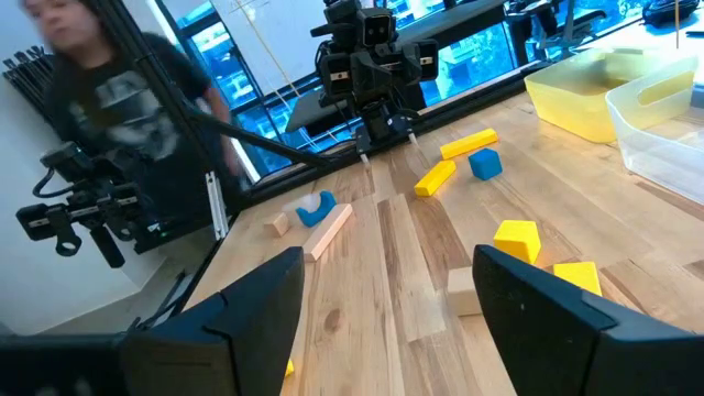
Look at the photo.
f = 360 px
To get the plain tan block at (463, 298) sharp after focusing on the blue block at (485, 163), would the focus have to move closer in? yes
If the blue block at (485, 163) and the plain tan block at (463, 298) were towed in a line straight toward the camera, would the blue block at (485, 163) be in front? no
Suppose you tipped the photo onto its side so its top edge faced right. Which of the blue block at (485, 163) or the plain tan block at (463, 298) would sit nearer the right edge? the blue block
